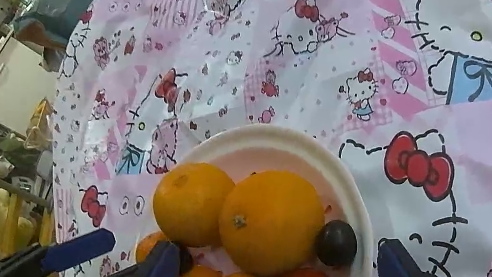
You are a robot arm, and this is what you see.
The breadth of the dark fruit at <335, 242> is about 0.022m.
